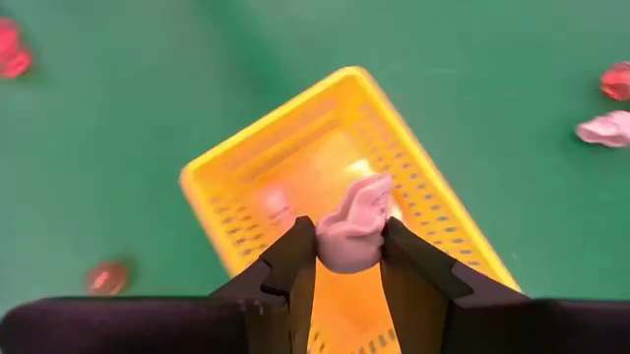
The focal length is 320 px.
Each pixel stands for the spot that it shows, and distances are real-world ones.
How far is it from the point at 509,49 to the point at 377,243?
0.212 meters

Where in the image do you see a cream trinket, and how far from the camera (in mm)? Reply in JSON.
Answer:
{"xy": [351, 228], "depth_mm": 93}

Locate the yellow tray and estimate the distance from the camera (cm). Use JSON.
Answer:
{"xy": [241, 172], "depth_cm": 19.6}

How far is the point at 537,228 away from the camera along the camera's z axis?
0.700 ft

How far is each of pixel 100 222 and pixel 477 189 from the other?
267 millimetres

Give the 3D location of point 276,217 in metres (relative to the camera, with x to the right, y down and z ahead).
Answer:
(-0.028, 0.026, 0.213)

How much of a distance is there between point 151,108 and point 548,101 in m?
0.289

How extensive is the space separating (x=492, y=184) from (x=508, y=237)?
0.037m

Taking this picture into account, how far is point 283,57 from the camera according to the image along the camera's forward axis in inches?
9.43

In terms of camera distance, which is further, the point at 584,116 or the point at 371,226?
the point at 584,116

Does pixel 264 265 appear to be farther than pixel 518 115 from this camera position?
No

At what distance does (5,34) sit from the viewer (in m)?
0.259

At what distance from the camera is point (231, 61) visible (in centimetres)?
24.2

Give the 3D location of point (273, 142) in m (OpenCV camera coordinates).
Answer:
(-0.026, -0.022, 0.188)

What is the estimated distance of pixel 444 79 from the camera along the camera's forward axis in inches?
8.98

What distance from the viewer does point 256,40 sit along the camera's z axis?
0.798ft

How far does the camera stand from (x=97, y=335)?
35 millimetres

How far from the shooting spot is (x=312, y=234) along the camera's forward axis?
93mm
